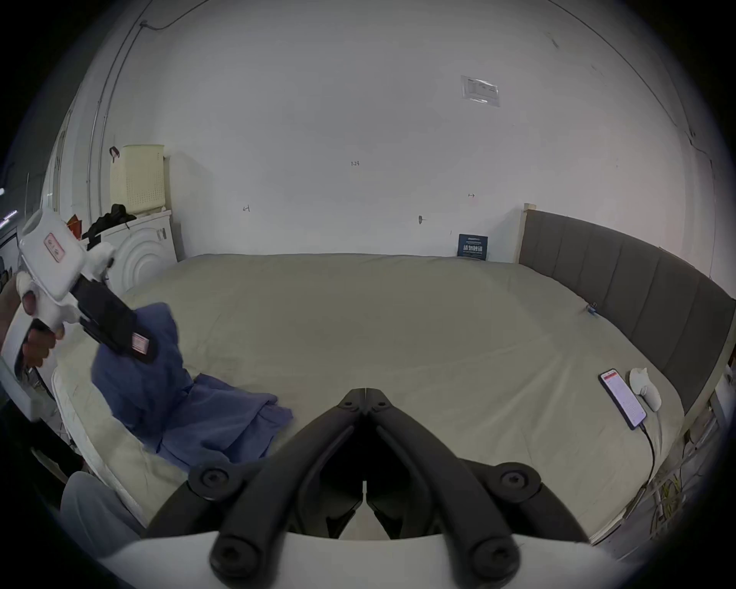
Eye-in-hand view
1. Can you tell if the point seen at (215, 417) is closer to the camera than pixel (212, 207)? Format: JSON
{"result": true}
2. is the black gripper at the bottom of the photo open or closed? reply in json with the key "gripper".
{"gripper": "closed"}
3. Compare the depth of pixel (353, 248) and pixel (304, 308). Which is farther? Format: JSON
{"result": "pixel (353, 248)"}
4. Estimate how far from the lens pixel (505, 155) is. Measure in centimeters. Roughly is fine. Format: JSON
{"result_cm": 86}
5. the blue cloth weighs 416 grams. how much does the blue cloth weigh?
the blue cloth weighs 416 grams.
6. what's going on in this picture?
a person using a white and black hand-held gripper is holding a blue cloth over a bed with a greenish-beige cover, with a phone lying on the right side and another black gripper at the bottom of the view.
